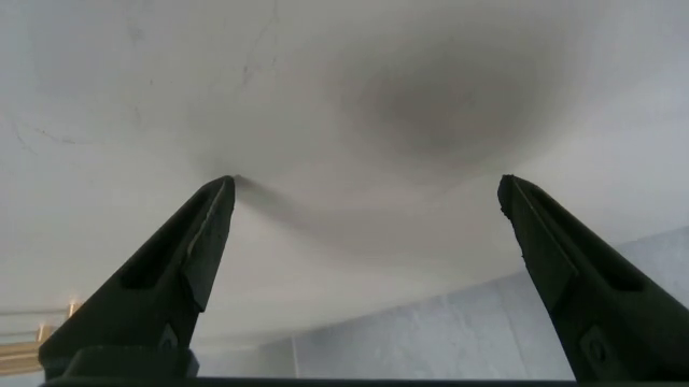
Is the surface at (452, 370) nearer than 100 centimeters to the camera or not? Reply YES or NO.
Answer:
YES
How far is the surface at (452, 370) away from the surface at (671, 280)? Use centimeters. Number only.
Answer:
36.6
What depth does the camera see the surface at (671, 280) at? Use centimeters. Number only.
Answer:
45.7
